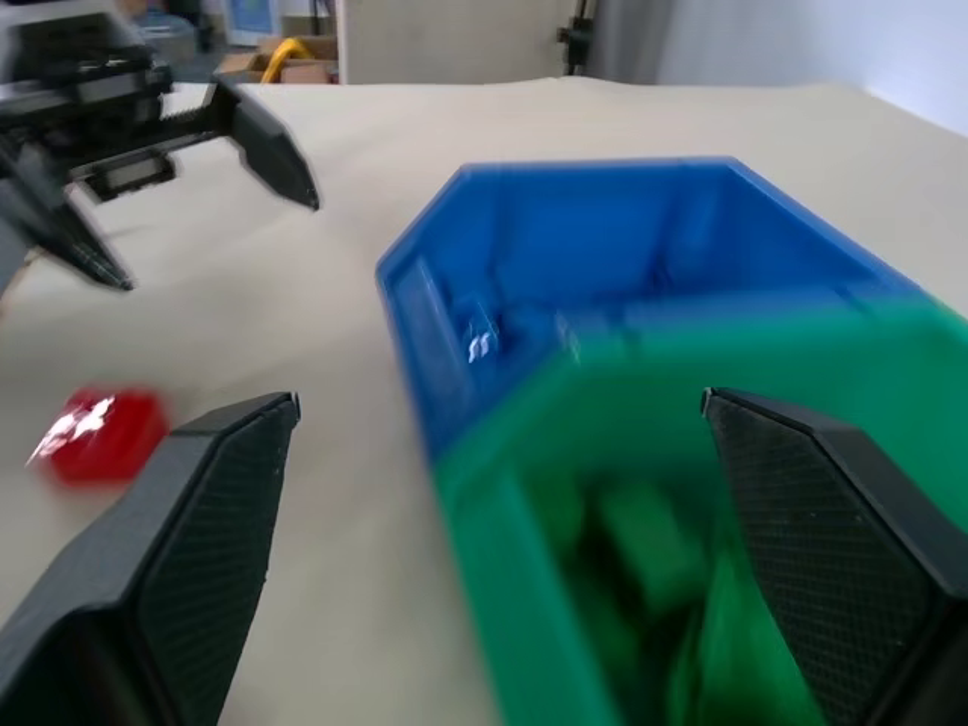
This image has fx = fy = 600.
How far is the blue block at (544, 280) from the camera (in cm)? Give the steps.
True size ≈ 18.0 cm
Endpoints: (394, 332), (789, 198)
Apparent size = √((789 − 394)² + (332 − 198)²) = 417 px
Distance = focal length × true size ÷ apparent size = 600 × 18.0 ÷ 417 = 25.9 cm
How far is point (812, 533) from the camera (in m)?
0.072
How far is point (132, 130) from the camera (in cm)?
24.7
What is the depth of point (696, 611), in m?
0.167
